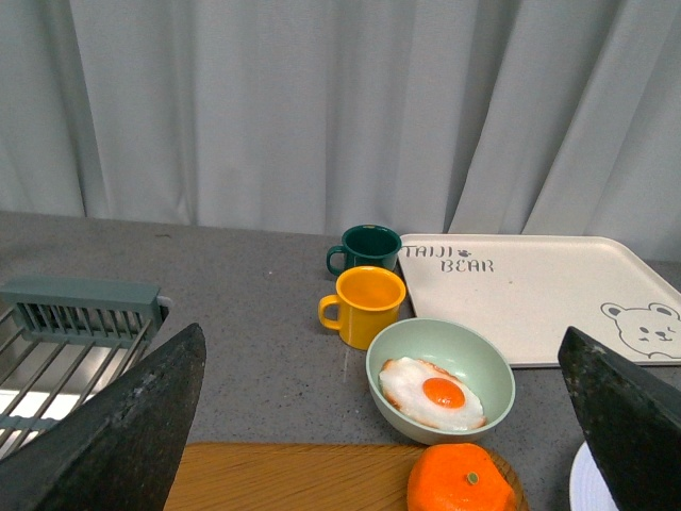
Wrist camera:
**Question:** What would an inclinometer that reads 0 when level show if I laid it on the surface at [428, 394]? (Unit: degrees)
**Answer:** 1°.

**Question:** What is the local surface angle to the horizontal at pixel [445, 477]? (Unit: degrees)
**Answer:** 11°.

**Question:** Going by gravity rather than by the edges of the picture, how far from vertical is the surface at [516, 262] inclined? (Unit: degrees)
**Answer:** 87°.

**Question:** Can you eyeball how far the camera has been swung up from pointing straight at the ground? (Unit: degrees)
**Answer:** 58°.

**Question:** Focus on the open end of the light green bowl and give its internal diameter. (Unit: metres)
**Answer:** 0.122m.

